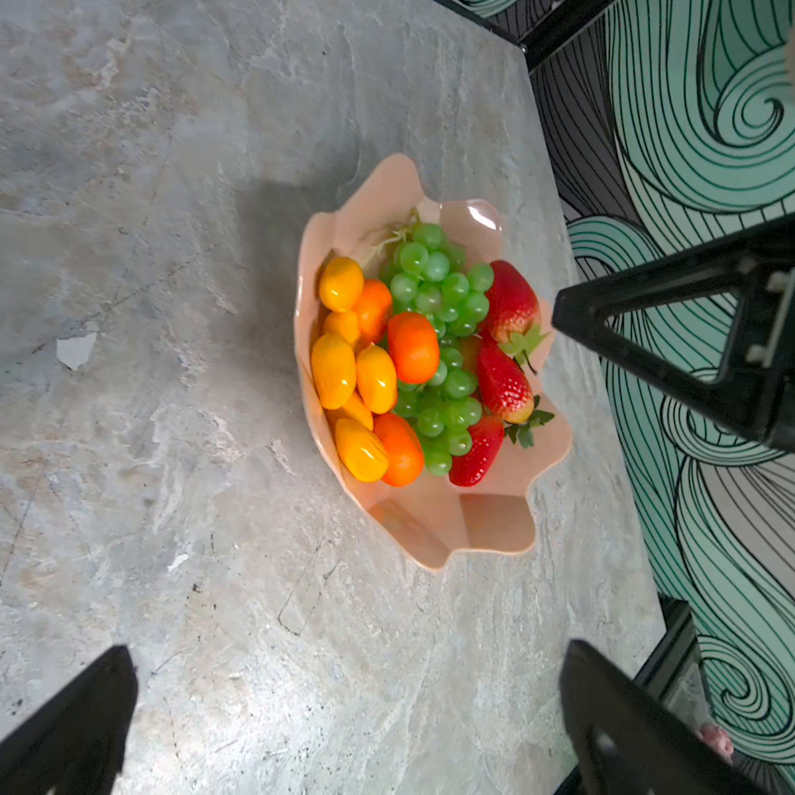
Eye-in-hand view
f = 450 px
Sideways adjustment for the fruit bowl located at (436, 517)?
(a) left by 56 millimeters (b) right by 56 millimeters

b

How far is the fruit bowl located at (436, 517) beyond where the jaws currently end, along the gripper axis?
(a) 163 millimeters (b) 569 millimeters (c) 1064 millimeters (d) 305 millimeters

a

